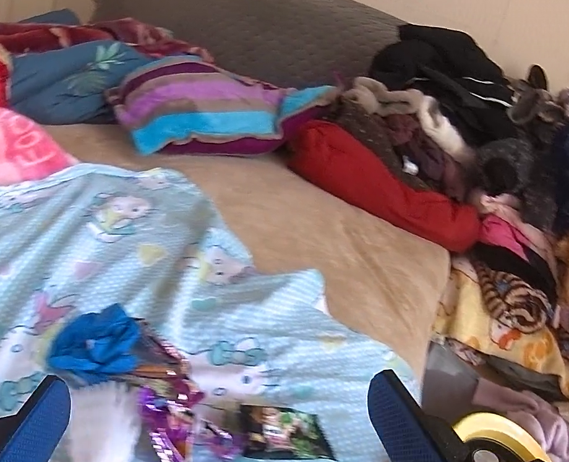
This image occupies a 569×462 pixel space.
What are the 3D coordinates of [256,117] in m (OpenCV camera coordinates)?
(-0.053, -0.246, 0.803)

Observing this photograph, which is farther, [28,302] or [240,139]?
[240,139]

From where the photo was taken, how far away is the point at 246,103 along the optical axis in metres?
0.79

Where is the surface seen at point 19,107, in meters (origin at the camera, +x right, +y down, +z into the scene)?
(-0.497, -0.263, 0.585)

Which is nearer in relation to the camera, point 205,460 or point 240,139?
point 205,460

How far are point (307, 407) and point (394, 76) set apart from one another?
98.3cm

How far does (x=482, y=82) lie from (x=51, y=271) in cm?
112.4

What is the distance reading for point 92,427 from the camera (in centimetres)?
18.0

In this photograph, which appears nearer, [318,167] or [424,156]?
[318,167]

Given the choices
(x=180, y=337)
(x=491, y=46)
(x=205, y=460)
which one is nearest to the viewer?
(x=205, y=460)

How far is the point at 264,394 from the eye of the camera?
0.29 meters

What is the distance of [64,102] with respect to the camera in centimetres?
66.4

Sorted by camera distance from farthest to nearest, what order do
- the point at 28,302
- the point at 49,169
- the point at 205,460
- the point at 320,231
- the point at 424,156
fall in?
the point at 424,156, the point at 320,231, the point at 49,169, the point at 28,302, the point at 205,460

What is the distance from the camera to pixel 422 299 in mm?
599

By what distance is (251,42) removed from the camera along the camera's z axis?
1495mm

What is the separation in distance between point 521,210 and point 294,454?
848mm

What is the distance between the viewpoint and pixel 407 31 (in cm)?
104.4

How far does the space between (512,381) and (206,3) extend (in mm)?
1840

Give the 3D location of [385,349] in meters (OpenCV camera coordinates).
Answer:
(0.114, 0.125, 0.394)

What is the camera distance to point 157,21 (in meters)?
1.59

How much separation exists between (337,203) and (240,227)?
338mm

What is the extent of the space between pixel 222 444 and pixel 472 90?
107.0 cm

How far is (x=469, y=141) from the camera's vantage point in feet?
3.00
